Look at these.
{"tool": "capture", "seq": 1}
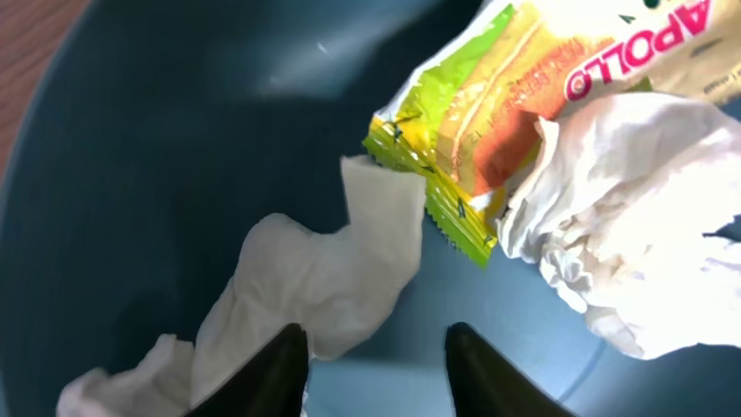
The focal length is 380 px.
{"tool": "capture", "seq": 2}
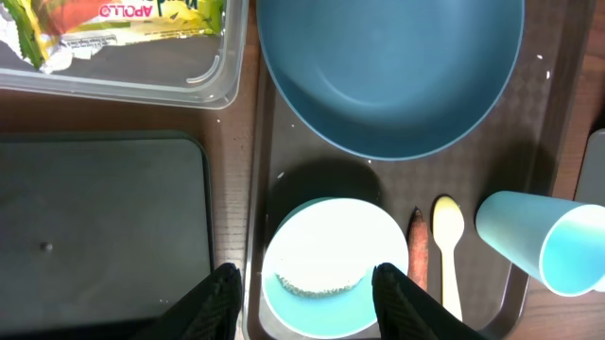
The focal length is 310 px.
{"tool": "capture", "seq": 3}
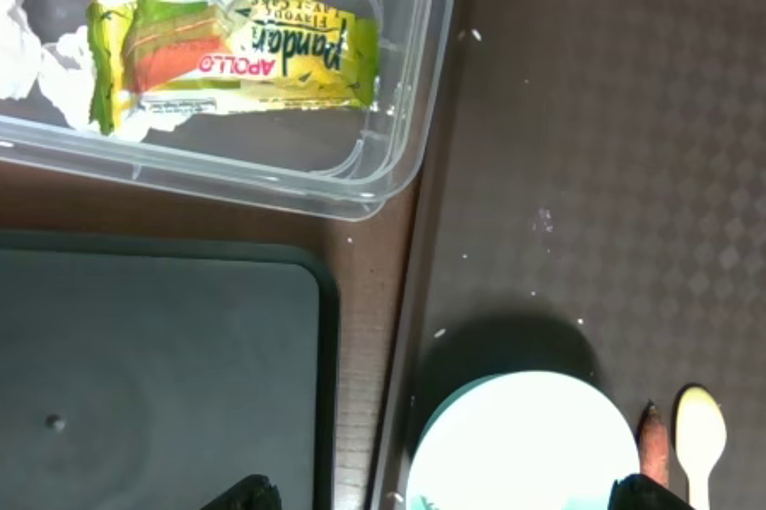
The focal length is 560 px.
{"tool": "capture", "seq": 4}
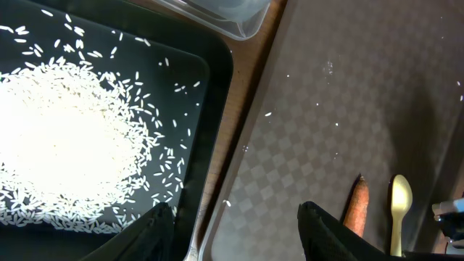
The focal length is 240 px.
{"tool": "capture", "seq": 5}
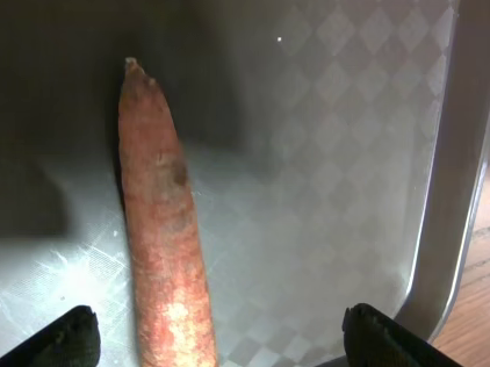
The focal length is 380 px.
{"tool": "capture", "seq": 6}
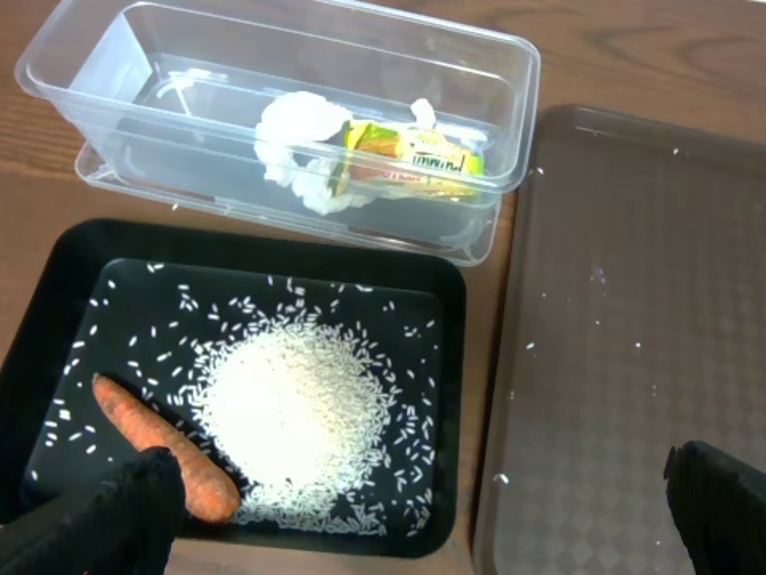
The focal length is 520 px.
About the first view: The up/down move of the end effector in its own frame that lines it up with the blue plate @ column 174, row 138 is 44 millimeters up.
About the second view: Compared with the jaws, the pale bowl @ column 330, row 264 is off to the right.
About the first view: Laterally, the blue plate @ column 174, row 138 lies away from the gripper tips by 55 millimeters left.
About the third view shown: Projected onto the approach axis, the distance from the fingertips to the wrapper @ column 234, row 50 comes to 199 millimeters.
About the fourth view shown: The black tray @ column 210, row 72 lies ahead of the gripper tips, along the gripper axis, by 139 millimeters.
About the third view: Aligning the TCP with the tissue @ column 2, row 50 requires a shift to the left.
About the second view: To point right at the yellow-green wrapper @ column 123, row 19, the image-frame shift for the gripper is up.
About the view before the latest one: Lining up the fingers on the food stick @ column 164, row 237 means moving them 14 millimeters left and 14 millimeters up.
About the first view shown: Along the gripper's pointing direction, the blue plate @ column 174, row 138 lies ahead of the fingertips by 32 millimeters.
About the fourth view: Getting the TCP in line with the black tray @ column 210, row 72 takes 20 millimeters left and 26 millimeters up.
